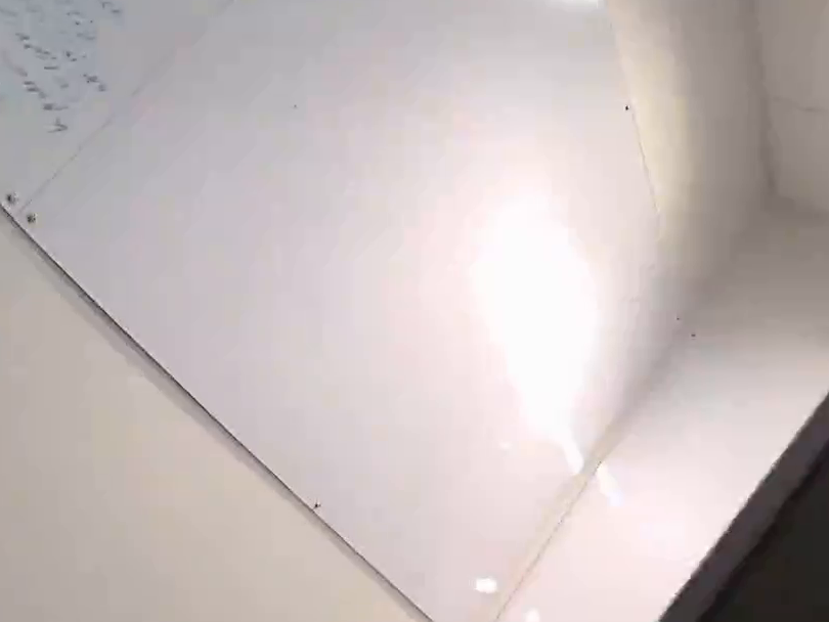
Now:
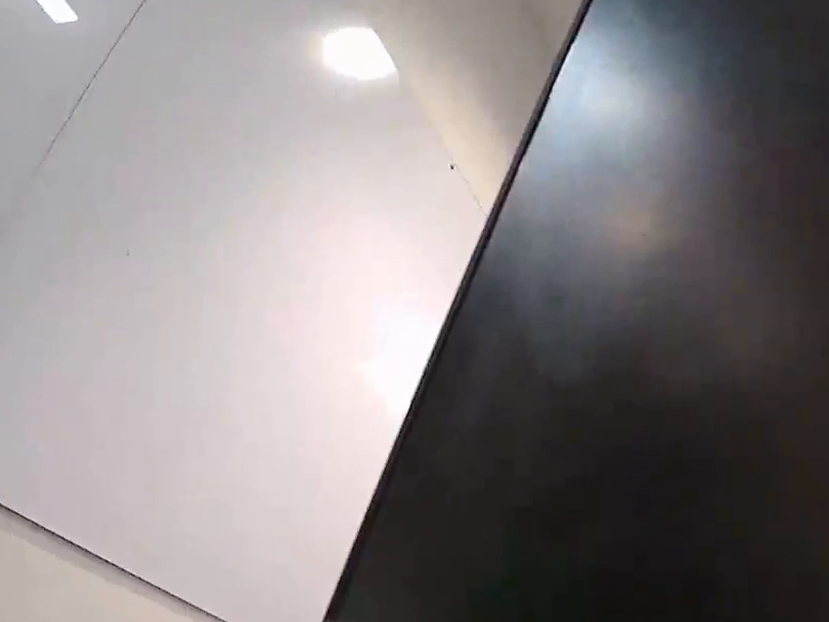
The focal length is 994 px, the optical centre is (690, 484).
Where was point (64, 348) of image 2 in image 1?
[208, 179]
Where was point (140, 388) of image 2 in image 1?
[268, 237]
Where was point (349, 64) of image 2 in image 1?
out of view
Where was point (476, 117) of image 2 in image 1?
[664, 65]
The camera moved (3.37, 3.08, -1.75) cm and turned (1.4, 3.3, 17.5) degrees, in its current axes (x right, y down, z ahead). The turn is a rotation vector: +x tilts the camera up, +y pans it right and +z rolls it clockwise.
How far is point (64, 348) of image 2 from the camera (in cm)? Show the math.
Same point in image 1: (208, 179)
Lens distortion: too large to triangulate
Estimated depth ≈ 139.9 cm
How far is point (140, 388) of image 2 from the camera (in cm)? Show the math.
Same point in image 1: (268, 237)
Lens distortion: too large to triangulate
Estimated depth ≈ 154.5 cm
